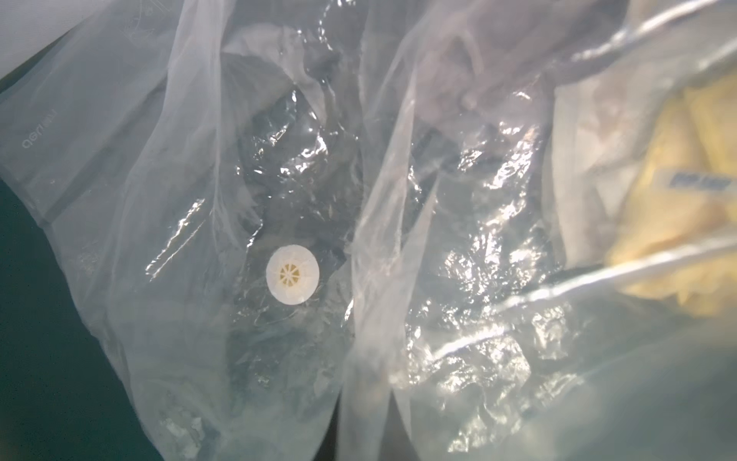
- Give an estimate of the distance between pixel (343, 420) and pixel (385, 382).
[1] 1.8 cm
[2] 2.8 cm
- [1] 1.8 cm
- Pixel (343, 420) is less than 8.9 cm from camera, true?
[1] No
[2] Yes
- [2] Yes
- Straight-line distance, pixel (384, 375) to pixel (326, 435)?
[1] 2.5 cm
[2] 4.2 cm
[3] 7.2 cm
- [1] 2.5 cm
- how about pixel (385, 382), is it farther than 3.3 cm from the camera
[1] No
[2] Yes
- [2] Yes
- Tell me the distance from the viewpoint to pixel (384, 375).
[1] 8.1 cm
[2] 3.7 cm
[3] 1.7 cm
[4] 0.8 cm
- [1] 8.1 cm
